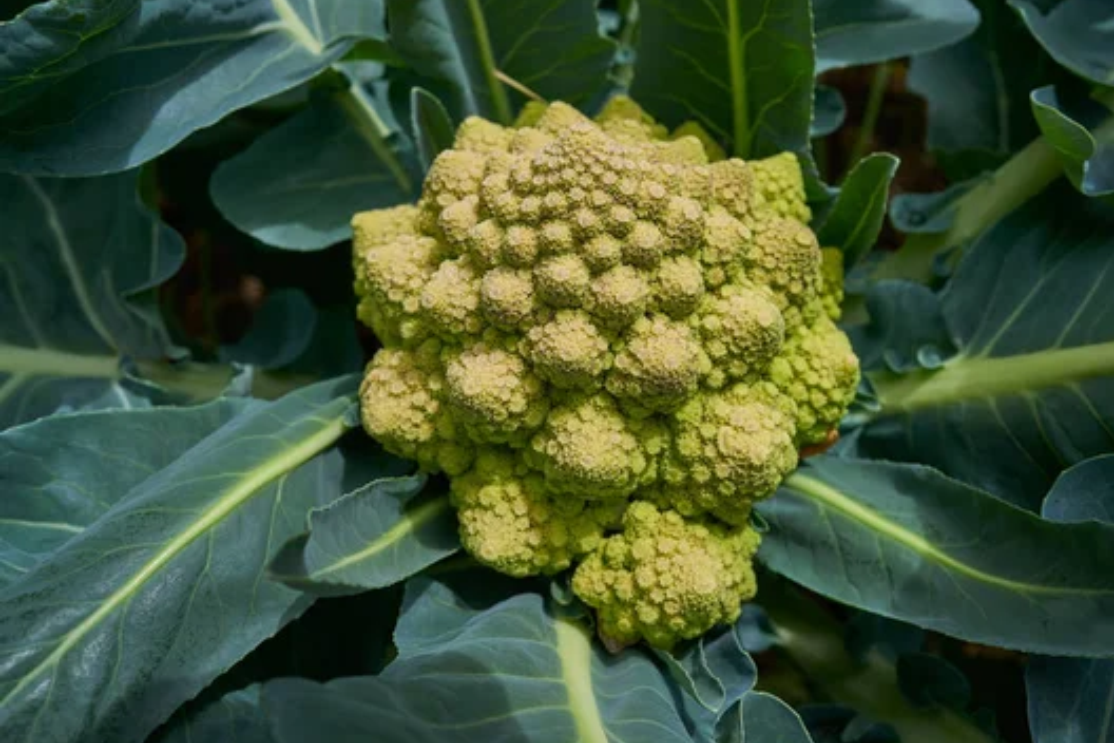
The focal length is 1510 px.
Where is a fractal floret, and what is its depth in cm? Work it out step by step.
Pixel: (606, 353)
Edges: (496, 125), (733, 619)
Size in pixels = sqrt((733 - 496)^2 + (619 - 125)^2) = 548 px
True size: about 16.4 cm
Depth = focal length * true size / size in pixels = 1510 * 16.4 / 548 = 45.2 cm
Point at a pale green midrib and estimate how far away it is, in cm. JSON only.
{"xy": [935, 554], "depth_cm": 44.2}
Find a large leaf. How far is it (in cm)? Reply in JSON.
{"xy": [1003, 564], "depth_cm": 42.9}
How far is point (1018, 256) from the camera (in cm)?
51.7
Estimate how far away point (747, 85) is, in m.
0.474
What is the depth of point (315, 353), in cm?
59.2
